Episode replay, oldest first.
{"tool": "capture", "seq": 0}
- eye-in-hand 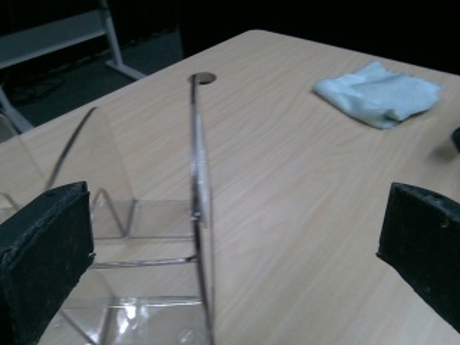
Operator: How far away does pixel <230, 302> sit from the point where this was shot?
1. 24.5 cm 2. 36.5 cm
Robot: 1.
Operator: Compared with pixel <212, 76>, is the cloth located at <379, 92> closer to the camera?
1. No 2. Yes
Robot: 2.
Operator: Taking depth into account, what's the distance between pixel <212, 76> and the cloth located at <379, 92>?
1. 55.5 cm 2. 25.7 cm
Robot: 2.
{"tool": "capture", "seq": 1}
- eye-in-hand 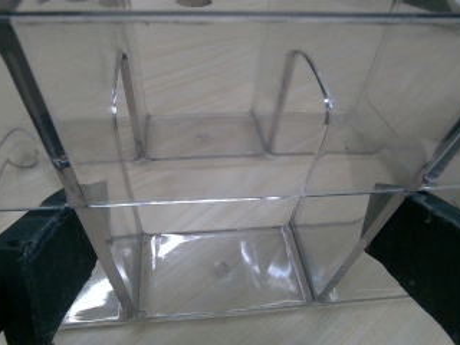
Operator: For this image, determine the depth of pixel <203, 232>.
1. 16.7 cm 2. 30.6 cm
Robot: 1.
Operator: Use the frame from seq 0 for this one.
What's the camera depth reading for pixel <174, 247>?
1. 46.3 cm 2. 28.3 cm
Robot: 2.
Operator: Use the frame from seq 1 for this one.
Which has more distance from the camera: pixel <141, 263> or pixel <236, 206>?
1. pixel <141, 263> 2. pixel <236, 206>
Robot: 2.
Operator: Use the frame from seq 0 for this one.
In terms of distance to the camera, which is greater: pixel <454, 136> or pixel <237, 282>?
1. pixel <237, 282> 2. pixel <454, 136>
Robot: 2.
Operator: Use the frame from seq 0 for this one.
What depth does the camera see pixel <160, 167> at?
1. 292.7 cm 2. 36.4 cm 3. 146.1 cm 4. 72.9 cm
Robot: 2.
